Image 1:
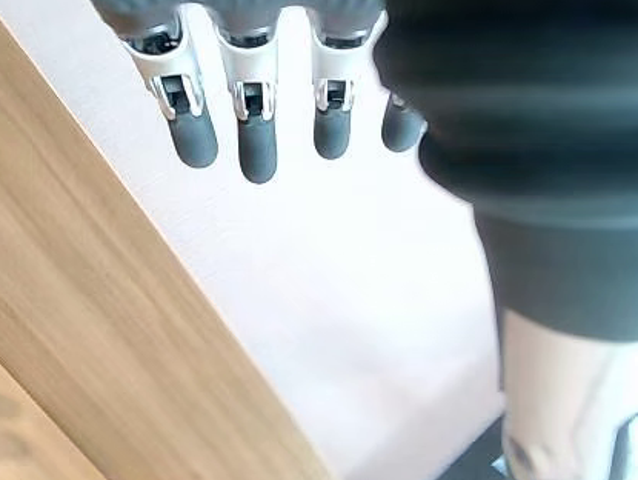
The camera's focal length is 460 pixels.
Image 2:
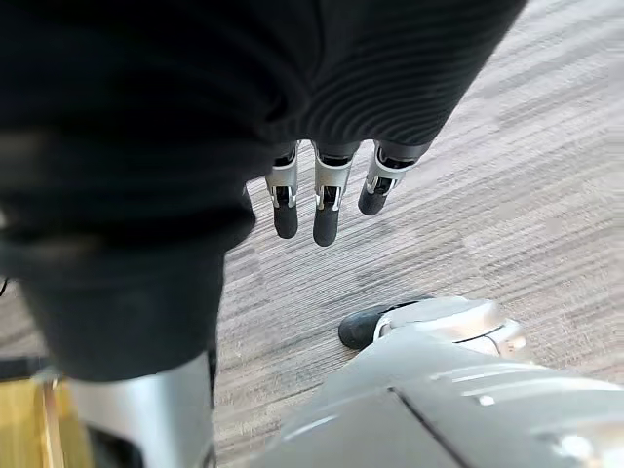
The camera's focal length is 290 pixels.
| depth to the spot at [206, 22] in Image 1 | 20.1 centimetres. |
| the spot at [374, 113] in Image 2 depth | 6.9 centimetres. |
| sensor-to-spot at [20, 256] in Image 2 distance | 4.3 centimetres. |
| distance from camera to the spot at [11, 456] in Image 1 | 11.9 centimetres. |
